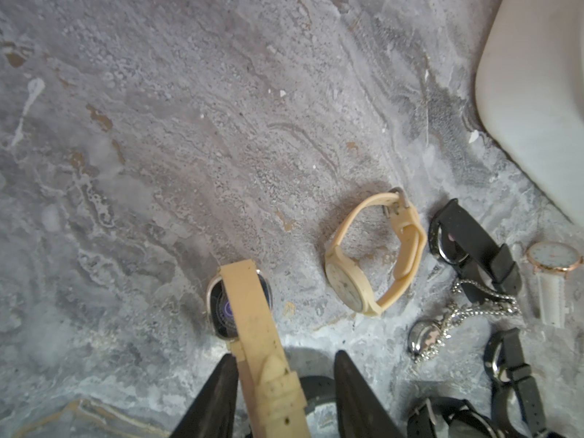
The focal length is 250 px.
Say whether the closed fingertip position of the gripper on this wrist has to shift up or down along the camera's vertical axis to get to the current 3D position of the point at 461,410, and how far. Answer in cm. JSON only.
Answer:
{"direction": "down", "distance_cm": 8.0}

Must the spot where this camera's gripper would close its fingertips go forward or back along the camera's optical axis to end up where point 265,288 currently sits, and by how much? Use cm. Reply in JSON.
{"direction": "forward", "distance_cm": 3.2}

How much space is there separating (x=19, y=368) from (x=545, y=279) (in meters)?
0.341

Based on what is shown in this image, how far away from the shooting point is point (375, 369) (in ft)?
0.542

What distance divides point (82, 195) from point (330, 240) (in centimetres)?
12.5

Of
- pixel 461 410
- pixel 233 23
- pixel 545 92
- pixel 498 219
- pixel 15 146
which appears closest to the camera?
pixel 15 146

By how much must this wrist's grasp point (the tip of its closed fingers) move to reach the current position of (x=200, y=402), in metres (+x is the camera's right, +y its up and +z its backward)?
(-0.023, 0.004, 0.027)

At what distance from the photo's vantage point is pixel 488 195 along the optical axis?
0.668ft

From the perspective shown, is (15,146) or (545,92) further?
(545,92)

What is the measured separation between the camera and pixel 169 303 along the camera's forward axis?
11.7 cm

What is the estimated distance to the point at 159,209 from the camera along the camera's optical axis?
115 millimetres

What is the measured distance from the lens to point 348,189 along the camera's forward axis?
6.07 inches

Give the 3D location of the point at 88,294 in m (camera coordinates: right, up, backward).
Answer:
(-0.090, -0.031, -0.105)

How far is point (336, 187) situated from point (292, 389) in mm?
102

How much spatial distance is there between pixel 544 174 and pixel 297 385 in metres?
0.244

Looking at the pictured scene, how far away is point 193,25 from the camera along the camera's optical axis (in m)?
0.119

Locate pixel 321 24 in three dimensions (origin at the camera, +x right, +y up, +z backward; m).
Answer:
(0.016, 0.105, -0.145)

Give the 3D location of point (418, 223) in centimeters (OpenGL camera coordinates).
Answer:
(7.3, -0.3, -14.3)

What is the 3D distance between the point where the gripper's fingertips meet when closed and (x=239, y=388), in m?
0.050

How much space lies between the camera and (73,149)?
0.102 metres

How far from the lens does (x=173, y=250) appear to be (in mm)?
118

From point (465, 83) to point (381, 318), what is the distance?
0.175 metres

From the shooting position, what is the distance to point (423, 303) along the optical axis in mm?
180

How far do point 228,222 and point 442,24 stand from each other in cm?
19.8

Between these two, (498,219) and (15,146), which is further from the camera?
(498,219)

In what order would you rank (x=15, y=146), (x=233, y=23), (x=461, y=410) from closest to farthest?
(x=15, y=146) < (x=233, y=23) < (x=461, y=410)
